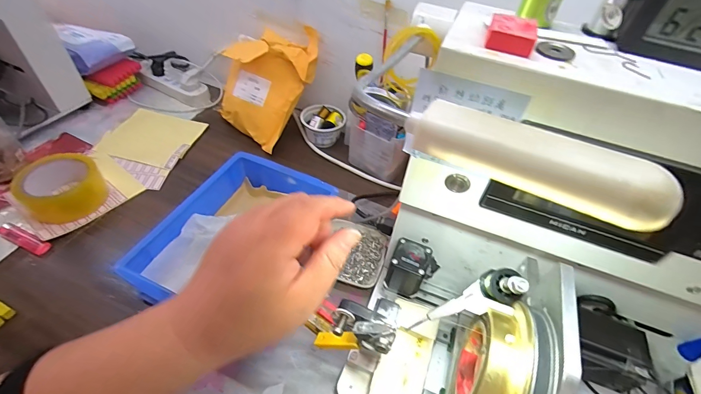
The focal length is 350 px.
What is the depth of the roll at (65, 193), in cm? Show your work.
Opposite edges: (10, 190), (108, 190)
Real span ≈ 15.4 cm
Apparent span = 108 - 10 = 98 px
Distance = focal length × real span / apparent span = 350 × 15.4 / 98 = 55.0 cm
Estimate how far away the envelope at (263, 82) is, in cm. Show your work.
Opposite edges: (269, 29), (269, 154)
Real span ≈ 22.6 cm
Apparent span = 154 - 29 = 125 px
Distance = focal length × real span / apparent span = 350 × 22.6 / 125 = 63.3 cm
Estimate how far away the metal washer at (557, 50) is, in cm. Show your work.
Opposite edges: (535, 47), (575, 56)
Real span ≈ 2.7 cm
Apparent span = √((575 - 535)² + (56 - 47)²) = 41 px
Distance = focal length × real span / apparent span = 350 × 2.7 / 41 = 23.0 cm
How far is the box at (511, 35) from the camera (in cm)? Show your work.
Opposite edges: (487, 29), (536, 40)
Real span ≈ 3.3 cm
Apparent span = √((536 - 487)² + (40 - 29)²) = 50 px
Distance = focal length × real span / apparent span = 350 × 3.3 / 50 = 23.1 cm
